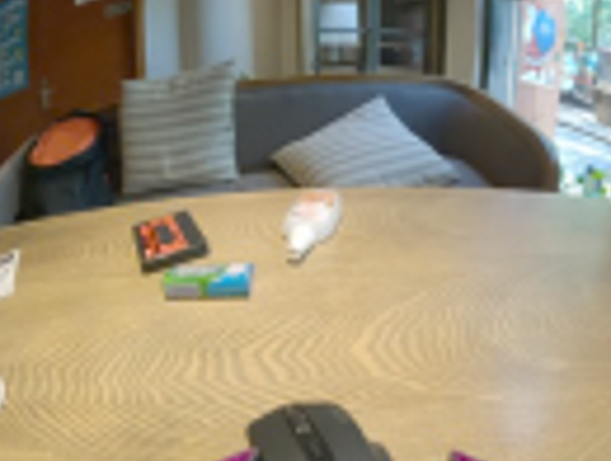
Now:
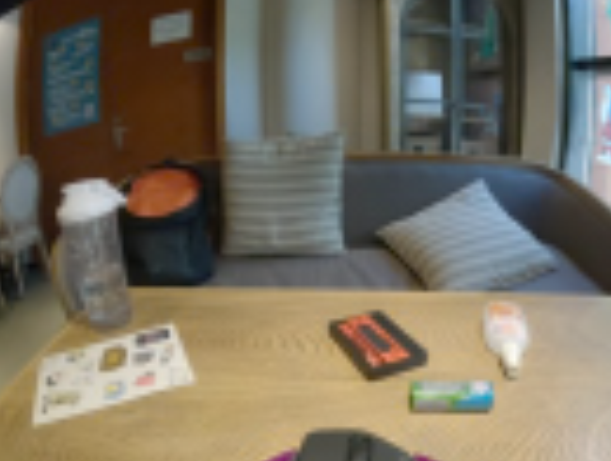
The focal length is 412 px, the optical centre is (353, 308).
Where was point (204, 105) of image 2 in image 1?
[125, 56]
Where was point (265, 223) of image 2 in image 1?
[158, 157]
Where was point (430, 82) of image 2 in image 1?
[345, 11]
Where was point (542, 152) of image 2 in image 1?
[463, 74]
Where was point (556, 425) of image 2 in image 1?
[326, 311]
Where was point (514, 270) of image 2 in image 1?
[406, 181]
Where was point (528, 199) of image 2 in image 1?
[431, 114]
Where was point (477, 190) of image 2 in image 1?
[376, 106]
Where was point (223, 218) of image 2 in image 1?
[120, 158]
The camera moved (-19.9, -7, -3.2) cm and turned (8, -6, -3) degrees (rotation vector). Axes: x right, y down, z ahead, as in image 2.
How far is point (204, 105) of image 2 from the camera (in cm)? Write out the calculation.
Same point in image 1: (125, 56)
Lens distortion: too large to triangulate
Depth by eye ~ 247.0 cm
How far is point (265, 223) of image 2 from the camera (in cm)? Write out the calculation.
Same point in image 1: (158, 157)
Lens distortion: too large to triangulate
Depth by eye ~ 135.7 cm
